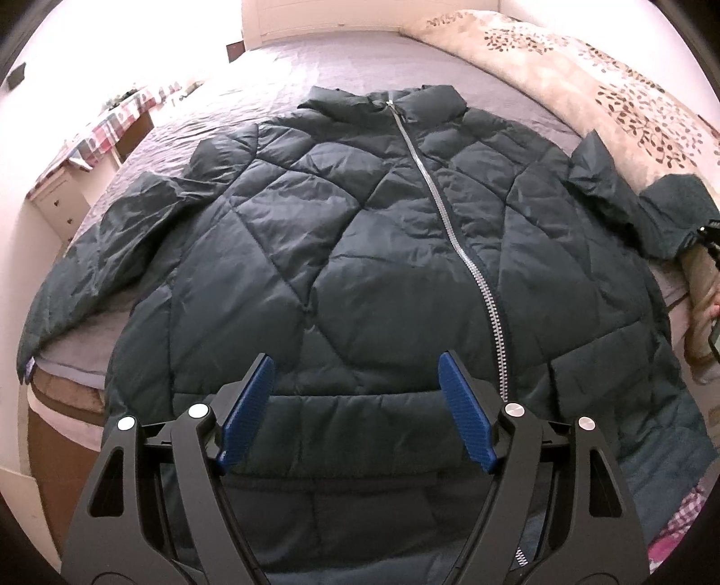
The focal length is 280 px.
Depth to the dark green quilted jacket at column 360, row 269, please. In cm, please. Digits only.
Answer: 16.1
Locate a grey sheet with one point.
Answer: column 341, row 62
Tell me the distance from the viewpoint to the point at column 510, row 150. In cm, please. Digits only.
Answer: 27.7
